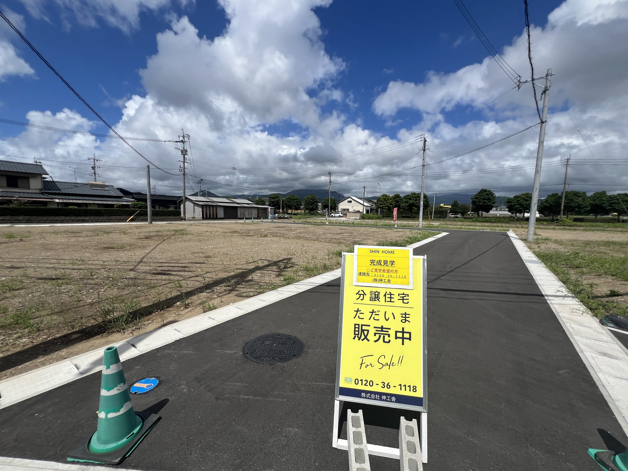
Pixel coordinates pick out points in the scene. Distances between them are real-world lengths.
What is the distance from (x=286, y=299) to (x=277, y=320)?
3.80 ft

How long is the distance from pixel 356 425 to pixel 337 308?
3.17 metres

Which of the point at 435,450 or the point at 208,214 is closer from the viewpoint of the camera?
the point at 435,450

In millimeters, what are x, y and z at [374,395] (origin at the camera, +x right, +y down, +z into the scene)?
(541, 1428, 2363)

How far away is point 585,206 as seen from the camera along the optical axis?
67.9 m

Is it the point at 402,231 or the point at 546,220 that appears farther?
the point at 546,220

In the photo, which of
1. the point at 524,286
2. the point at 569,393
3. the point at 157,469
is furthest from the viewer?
the point at 524,286

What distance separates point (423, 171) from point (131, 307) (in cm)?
3513

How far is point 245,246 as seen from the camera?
1443 cm

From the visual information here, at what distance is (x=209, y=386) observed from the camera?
2.97 meters

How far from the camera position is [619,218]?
57710mm

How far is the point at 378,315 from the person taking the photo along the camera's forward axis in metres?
2.55

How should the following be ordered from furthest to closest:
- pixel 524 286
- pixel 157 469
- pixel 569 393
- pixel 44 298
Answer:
pixel 524 286 → pixel 44 298 → pixel 569 393 → pixel 157 469

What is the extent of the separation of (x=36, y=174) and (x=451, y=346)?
5111 centimetres

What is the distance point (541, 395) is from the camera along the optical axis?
9.55 ft

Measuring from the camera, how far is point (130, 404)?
2400 mm

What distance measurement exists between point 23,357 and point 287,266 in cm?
657

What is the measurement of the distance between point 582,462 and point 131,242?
17631 mm

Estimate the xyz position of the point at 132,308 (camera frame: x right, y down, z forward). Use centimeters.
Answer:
(-363, 146, 535)

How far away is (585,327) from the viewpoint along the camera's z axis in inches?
182

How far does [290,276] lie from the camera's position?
7942 millimetres

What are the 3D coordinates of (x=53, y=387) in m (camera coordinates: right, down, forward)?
(-2.88, 1.68, 2.94)
